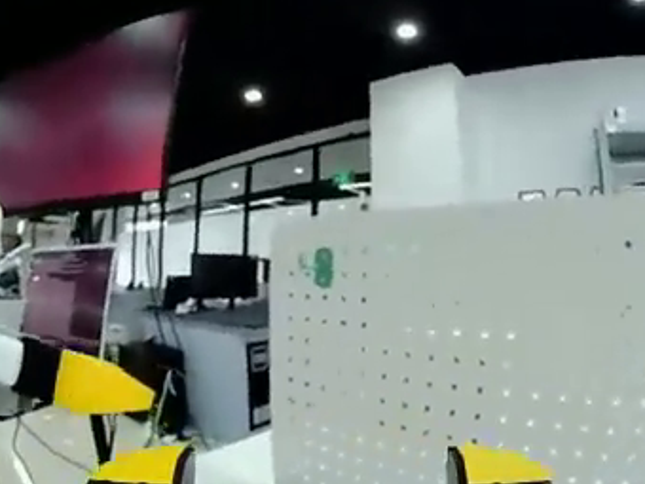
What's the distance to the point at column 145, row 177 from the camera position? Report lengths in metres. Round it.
0.58 m
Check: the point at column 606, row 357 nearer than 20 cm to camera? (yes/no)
no
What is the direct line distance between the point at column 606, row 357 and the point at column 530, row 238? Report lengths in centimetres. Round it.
12 cm
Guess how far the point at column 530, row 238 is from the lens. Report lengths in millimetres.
304 mm
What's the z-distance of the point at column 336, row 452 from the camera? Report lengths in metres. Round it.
0.42 m
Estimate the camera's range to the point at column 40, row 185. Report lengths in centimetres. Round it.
62 cm
